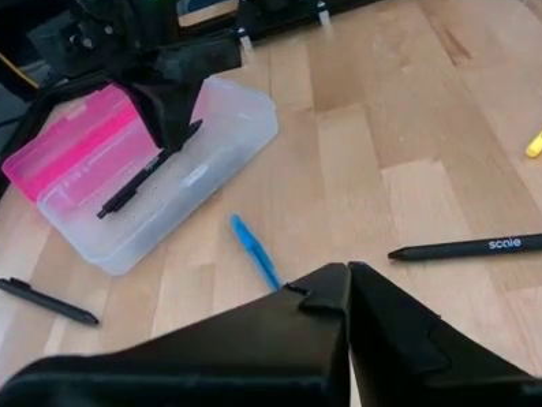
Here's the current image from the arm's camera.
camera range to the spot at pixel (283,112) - 45.9 centimetres
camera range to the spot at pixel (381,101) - 41.8 centimetres
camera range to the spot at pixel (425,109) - 39.0 centimetres
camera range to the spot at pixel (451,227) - 30.0 centimetres
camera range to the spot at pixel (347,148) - 39.1 centimetres
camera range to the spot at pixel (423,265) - 28.8 centimetres
